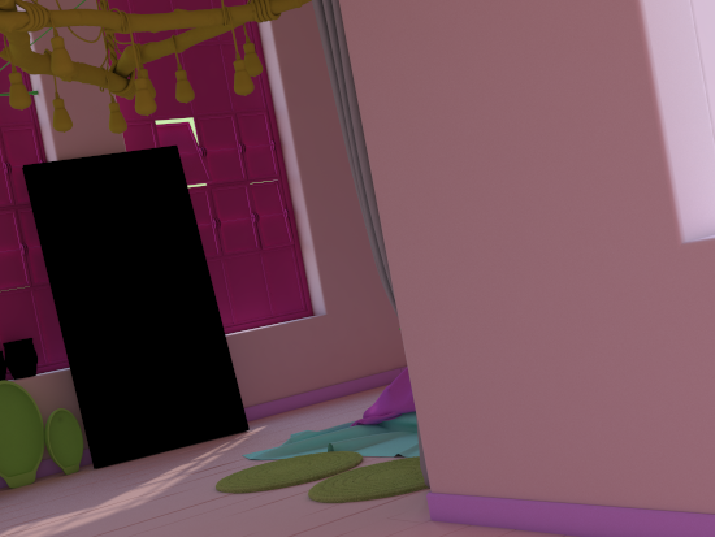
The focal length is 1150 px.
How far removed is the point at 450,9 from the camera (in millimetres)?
3989

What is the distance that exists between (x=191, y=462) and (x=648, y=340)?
4553 millimetres

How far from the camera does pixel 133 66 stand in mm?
6702

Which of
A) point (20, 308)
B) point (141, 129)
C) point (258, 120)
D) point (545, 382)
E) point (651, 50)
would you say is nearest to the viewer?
point (651, 50)

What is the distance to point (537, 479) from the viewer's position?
3978 millimetres

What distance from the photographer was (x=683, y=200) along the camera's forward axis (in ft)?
11.0

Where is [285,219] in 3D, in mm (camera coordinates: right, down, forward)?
(-607, -414, 9809)

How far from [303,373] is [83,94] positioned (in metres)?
2.79

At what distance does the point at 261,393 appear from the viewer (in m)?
9.26

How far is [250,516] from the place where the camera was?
528 cm

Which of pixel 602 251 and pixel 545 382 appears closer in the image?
pixel 602 251

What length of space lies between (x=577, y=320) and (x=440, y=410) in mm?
846

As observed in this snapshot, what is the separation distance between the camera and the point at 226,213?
9.50 metres

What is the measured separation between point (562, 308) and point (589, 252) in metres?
0.23

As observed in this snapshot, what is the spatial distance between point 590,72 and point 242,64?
2695 mm

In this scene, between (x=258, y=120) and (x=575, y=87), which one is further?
(x=258, y=120)

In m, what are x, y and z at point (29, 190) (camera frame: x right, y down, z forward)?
(-2.33, -0.55, 8.31)

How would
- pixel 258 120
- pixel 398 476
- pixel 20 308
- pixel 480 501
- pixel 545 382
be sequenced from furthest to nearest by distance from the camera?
pixel 258 120 > pixel 20 308 > pixel 398 476 > pixel 480 501 > pixel 545 382

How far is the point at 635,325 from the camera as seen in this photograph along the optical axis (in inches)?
139

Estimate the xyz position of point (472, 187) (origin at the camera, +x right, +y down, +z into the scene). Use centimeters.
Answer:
(40, -28, 403)

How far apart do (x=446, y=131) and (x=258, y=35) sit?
6.05 metres

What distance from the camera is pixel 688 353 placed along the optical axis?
11.1 ft

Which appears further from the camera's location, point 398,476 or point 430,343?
point 398,476
